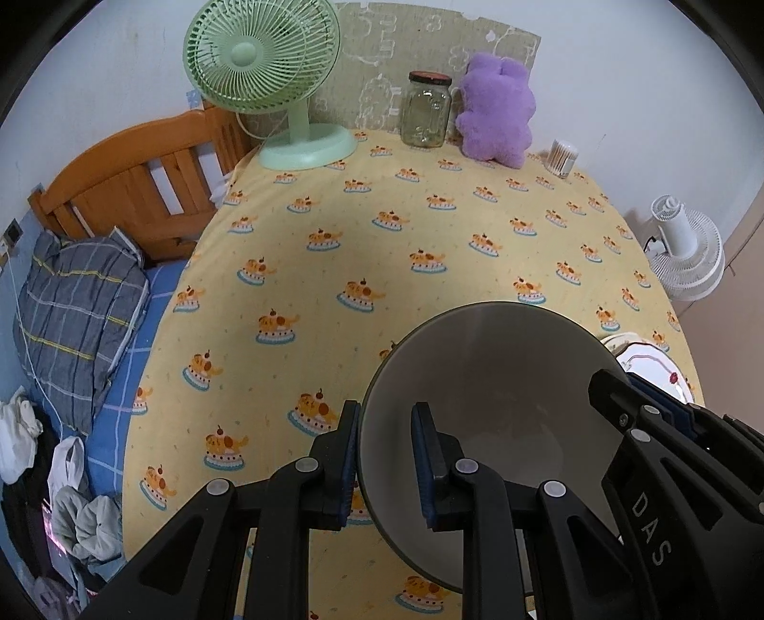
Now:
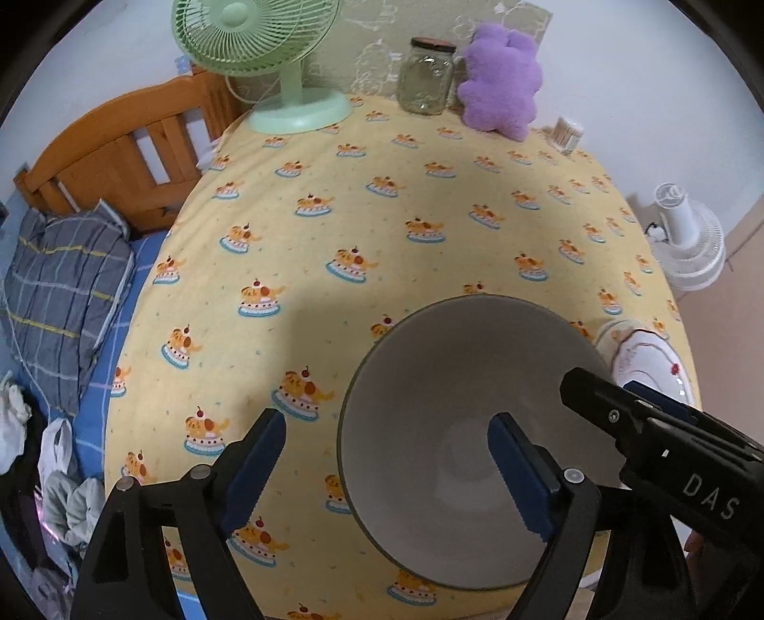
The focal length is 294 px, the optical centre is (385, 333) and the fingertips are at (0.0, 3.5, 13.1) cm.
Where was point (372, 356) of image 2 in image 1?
[384, 368]
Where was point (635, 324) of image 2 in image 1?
[631, 337]
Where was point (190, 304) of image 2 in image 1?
[210, 332]
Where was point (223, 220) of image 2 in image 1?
[239, 253]
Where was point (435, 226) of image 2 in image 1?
[437, 257]
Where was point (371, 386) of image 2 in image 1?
[384, 397]
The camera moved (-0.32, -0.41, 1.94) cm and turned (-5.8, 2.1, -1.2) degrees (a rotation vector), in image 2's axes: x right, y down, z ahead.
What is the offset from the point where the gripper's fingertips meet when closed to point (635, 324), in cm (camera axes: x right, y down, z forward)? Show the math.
Same point in image 1: (631, 337)
Lens distortion: too large to triangulate
Depth ≈ 21.0 cm
Right of the camera ≈ 24.6 cm
Down from the camera ≈ -0.9 cm
From the fingertips = (right, down, depth) - fingertips = (24.6, -0.9, 21.0) - (0.0, 3.5, 13.1) = (24.6, -4.4, 7.9) cm
Would closing now pinch that exact spot? no
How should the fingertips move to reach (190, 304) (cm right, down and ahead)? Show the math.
Same point in image 1: (210, 332)
Lens distortion: too large to triangulate
Depth ≈ 21.8 cm
Right of the camera ≈ -17.2 cm
Down from the camera ≈ -2.5 cm
From the fingertips = (right, down, depth) - fingertips = (-17.2, -2.5, 21.8) - (0.0, 3.5, 13.1) = (-17.2, -6.0, 8.7) cm
Would closing now pinch that exact spot? no
